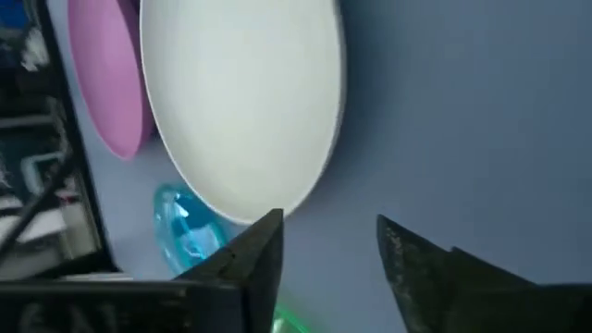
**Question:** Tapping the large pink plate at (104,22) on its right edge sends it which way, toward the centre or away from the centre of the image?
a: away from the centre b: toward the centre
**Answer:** a

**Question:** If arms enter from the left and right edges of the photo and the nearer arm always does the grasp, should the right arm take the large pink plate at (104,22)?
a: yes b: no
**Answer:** b

